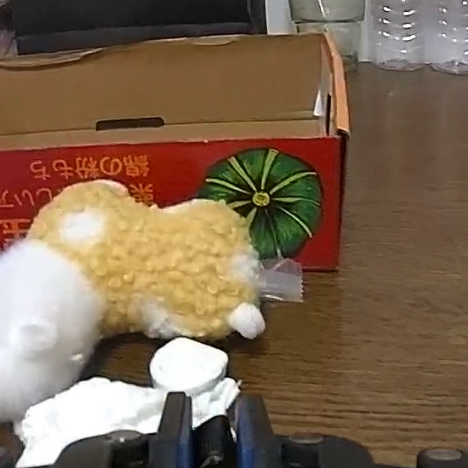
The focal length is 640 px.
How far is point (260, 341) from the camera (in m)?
0.27
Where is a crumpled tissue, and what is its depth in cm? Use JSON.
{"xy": [108, 412], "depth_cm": 19.3}
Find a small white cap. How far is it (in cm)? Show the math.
Location: (187, 365)
Edges: (152, 357), (223, 378)
Size in the image = √((223 − 152)² + (378 − 357)²) = 74 px
Physical size ≈ 2.9 cm
Distance from the camera = focal length × physical size / size in the image = 640 × 2.9 / 74 = 25.1 cm
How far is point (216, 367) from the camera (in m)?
0.24
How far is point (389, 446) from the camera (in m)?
0.21
